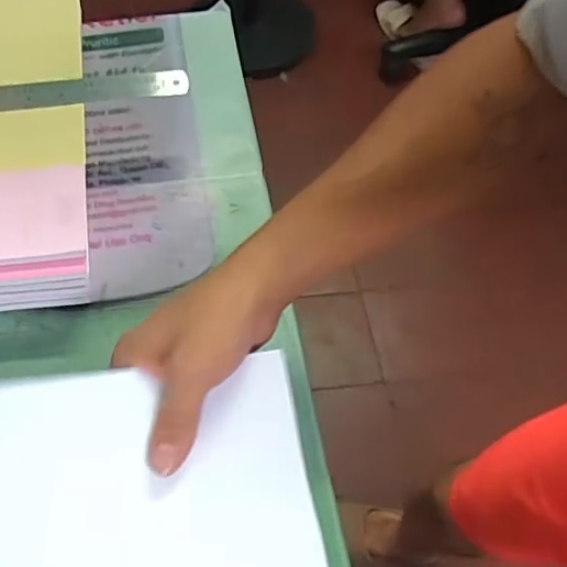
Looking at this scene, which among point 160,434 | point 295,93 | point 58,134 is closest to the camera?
point 160,434

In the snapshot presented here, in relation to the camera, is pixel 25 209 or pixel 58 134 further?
pixel 58 134

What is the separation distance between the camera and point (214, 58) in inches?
24.02

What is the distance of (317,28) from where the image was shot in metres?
1.768

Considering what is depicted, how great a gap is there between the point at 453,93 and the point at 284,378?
0.600ft

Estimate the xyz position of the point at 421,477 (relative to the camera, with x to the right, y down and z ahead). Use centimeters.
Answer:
(25.1, 36.7, 123.6)

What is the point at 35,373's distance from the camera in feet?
1.437

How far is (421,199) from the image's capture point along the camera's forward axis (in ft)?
1.234

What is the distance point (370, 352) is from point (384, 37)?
826mm

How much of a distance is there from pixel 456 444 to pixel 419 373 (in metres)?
0.147

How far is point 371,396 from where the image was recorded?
1251 mm

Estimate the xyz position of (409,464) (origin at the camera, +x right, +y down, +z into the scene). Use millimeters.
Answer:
(229, 344, 1238)

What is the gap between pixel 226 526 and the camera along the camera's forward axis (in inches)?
12.93

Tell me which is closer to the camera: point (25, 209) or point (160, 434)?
point (160, 434)

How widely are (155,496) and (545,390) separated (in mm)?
1090

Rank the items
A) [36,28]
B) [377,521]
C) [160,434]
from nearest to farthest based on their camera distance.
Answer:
[160,434] → [36,28] → [377,521]

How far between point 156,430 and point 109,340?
142 mm

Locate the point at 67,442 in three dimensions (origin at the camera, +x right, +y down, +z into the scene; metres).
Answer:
(-0.119, 0.088, 0.330)

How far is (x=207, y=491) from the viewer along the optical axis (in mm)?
334

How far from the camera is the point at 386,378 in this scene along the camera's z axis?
1.262 meters

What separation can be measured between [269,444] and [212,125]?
324 millimetres

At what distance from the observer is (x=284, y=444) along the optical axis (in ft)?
1.144

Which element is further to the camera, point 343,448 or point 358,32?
point 358,32
